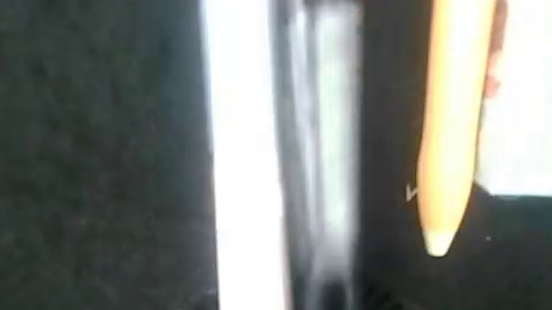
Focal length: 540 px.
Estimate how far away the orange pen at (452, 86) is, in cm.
10.4
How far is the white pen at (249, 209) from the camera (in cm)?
9.7
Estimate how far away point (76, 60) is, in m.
0.11
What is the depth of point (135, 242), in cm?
11.8
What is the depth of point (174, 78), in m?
0.11
